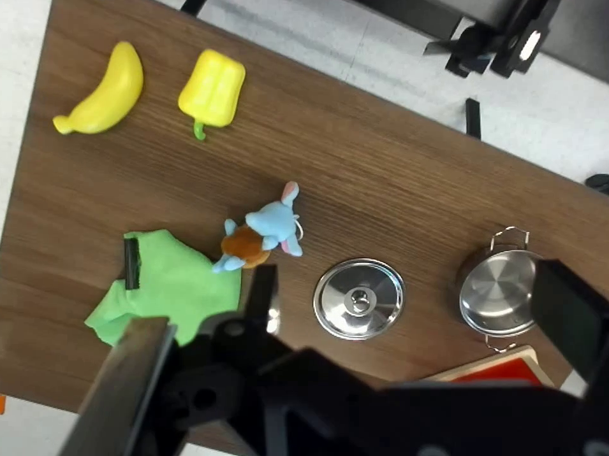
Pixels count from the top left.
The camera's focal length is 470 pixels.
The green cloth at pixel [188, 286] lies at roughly 46.0 cm from the camera.
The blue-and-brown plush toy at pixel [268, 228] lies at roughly 44.4 cm from the camera.
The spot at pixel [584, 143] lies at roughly 113.9 cm from the camera.
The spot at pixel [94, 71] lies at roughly 44.0 cm from the camera.
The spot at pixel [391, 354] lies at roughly 52.1 cm from the camera.
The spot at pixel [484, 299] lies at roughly 48.5 cm from the camera.
